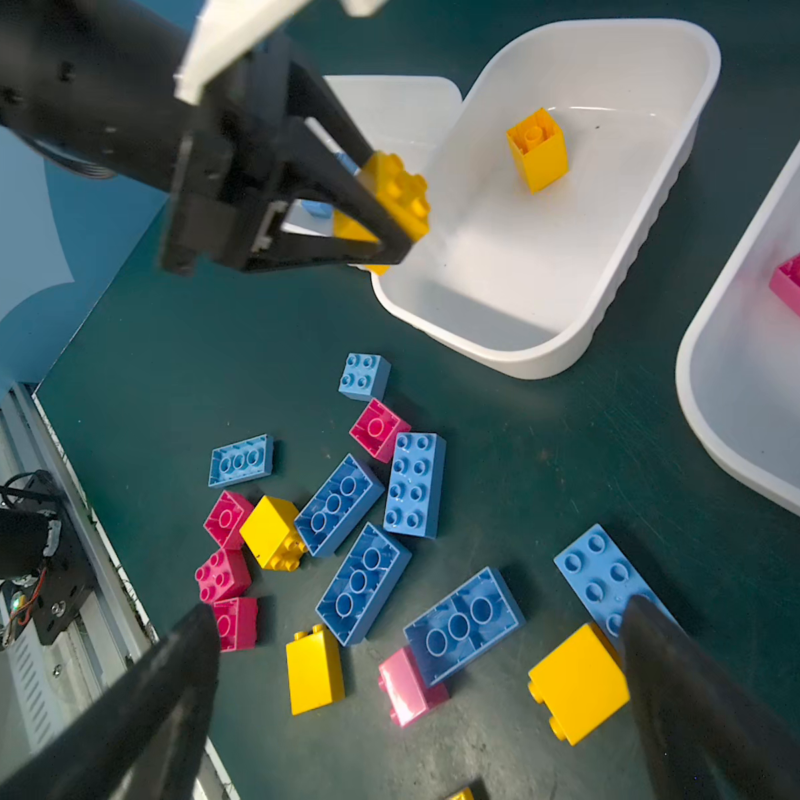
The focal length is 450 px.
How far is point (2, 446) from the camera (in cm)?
61.8
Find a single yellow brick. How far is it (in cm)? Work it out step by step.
Pixel: (537, 149)
Opposite edges: (520, 122), (558, 179)
Apparent span = √((558 − 520)² + (179 − 122)²) = 69 px
True span ≈ 5.1 cm
Distance = focal length × true span / apparent span = 450 × 5.1 / 69 = 33.3 cm
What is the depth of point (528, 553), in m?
0.27
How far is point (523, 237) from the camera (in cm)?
35.6
